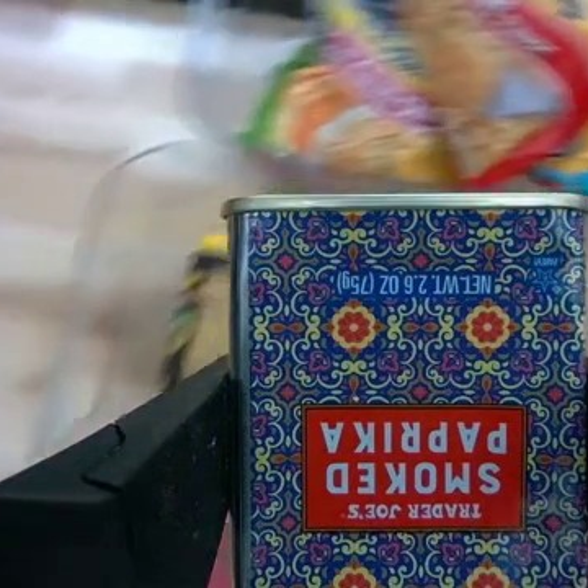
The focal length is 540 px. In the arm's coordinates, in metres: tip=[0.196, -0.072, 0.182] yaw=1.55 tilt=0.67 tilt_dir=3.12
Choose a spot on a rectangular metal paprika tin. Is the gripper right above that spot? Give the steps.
Rectangular metal paprika tin: at (407, 384)
Spot straight below the gripper: (409, 383)
Error right in the image ≈ -0.002 m
Error up in the image ≈ -0.003 m
Image right, in the arm's axes = (cos(yaw), sin(yaw)) = (cos(1.55), sin(1.55)) = (0.021, 1.000)
Image up, in the arm's axes = (-sin(yaw), cos(yaw)) = (-1.000, 0.021)
Move = error right × image right + error up × image up = -0.002 × (0.021, 1.000) + (-0.003) × (-1.000, 0.021) = (0.003, -0.002) m
Target = tip + move = (0.196, -0.072) + (0.003, -0.002) = (0.199, -0.074) m
Distance to move = √(0.003² + (-0.002)²) = 0.004 m
Lined up (within 0.02 m)? 0.004 < 0.02, so yes
